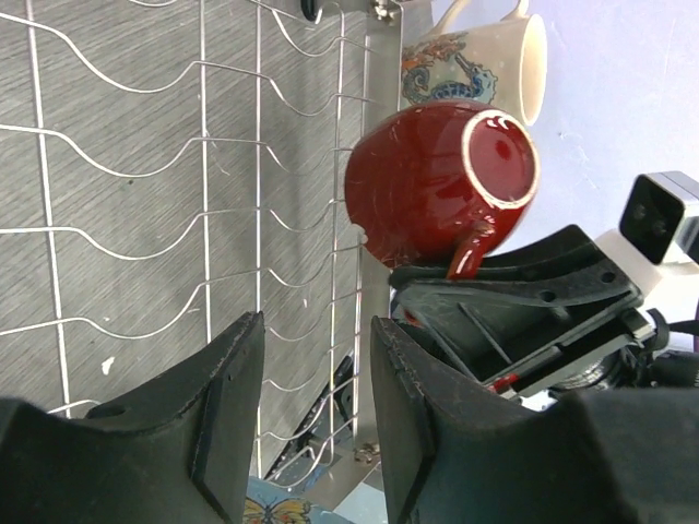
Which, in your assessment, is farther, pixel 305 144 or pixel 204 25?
pixel 305 144

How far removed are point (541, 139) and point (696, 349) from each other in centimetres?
41.2

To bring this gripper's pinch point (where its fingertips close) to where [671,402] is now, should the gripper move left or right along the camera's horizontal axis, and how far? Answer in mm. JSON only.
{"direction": "right", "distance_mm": 35}

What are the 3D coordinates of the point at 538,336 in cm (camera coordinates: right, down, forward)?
(10.4, 4.1, 26.6)

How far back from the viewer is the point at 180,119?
0.28 metres

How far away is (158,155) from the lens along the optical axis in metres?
0.27

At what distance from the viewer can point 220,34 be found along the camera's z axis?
0.30 metres

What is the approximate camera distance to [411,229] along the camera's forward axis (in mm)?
273

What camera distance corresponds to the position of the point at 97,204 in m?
0.24

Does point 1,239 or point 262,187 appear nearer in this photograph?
point 1,239

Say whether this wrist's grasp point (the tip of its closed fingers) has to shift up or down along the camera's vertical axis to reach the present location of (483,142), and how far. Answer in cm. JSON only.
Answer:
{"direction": "up", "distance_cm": 8.5}

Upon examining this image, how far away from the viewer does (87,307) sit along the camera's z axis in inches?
9.63

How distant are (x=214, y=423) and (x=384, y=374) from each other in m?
0.04

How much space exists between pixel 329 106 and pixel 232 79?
0.377 feet

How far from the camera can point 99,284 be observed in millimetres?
249

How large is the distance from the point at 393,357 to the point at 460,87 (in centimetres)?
38.4

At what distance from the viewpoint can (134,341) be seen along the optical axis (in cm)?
27.3

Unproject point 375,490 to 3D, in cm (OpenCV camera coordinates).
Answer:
(2.1, 19.1, 39.2)

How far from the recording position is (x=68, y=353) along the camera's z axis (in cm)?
23.9

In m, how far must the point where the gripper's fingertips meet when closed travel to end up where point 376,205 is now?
0.15

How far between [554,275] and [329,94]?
0.24m

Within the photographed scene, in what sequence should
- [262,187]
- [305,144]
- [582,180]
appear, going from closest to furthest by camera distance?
[262,187], [305,144], [582,180]

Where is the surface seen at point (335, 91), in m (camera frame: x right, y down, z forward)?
(-0.012, -0.150, 0.413)

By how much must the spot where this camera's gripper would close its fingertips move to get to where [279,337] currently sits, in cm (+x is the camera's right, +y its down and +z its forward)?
(-4.8, 4.4, 24.0)

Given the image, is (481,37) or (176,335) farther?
(481,37)

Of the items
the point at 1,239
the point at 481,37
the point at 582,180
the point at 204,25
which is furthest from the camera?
the point at 582,180

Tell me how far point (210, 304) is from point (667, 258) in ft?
0.91
